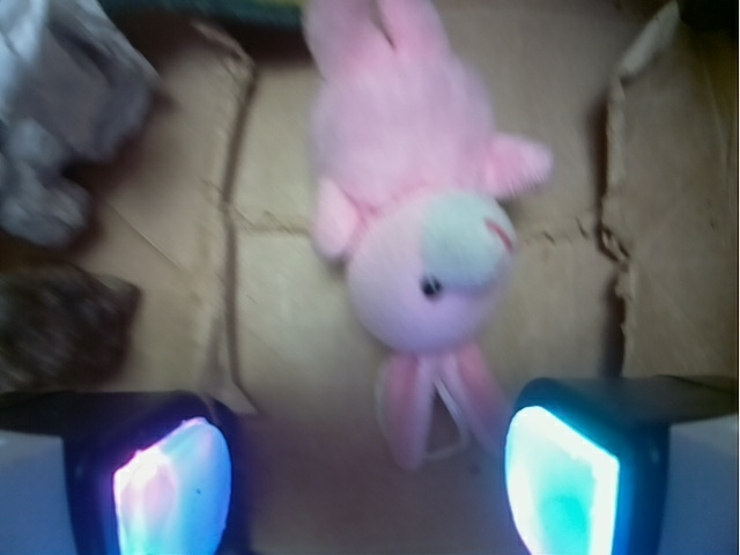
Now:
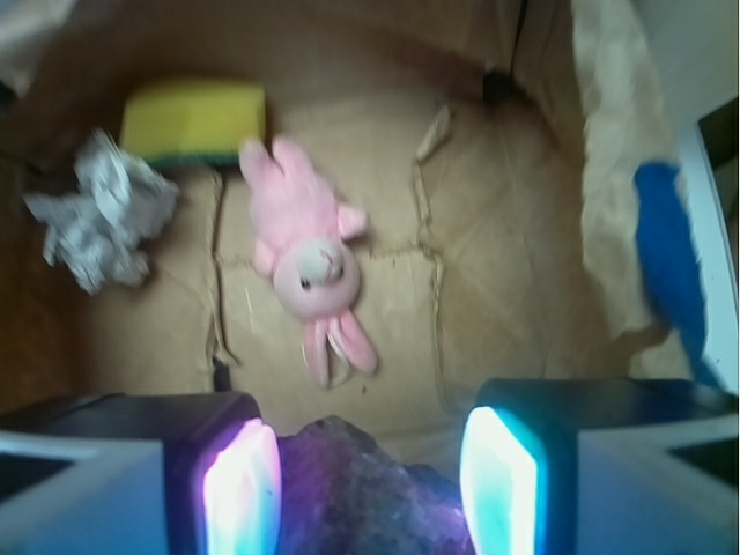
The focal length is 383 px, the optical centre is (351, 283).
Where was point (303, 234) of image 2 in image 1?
[433, 179]
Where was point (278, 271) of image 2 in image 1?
[364, 252]
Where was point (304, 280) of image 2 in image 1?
[431, 279]
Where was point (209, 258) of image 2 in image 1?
[216, 212]
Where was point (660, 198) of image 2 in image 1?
out of view
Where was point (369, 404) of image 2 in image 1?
[479, 493]
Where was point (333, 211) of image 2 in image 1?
[484, 142]
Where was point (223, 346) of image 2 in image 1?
[234, 378]
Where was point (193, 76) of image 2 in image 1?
out of view
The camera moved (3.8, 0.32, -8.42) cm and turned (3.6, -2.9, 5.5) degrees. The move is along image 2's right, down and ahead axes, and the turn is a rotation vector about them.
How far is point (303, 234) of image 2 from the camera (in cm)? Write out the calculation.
In image 1: (433, 179)
Lens distortion: small
Without the rotation = (433, 179) rotated by (-3.6, 2.9, -5.5) degrees = (443, 195)
Disparity in x = 443 − 303 = 140 px
Pixels from centre = 443 − 351 = 92 px
Depth = (focal length × move right − pixels from centre × move ahead) / disparity = (383 × 3.8 − 92 × (-8.42)) / 140 = (1455.4 − (-774.64)) / 140 = 2230.04 / 140 = 15.9 cm
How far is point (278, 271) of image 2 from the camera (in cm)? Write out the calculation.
In image 1: (364, 252)
Lens distortion: small
Without the rotation = (364, 252) rotated by (-3.6, 2.9, -5.5) degrees = (381, 274)
Disparity in x = 381 − 278 = 103 px
Pixels from centre = 381 − 351 = 30 px
Depth = (focal length × move right − pixels from centre × move ahead) / disparity = (383 × 3.8 − 30 × (-8.42)) / 103 = (1455.4 − (-252.6)) / 103 = 1708 / 103 = 16.6 cm
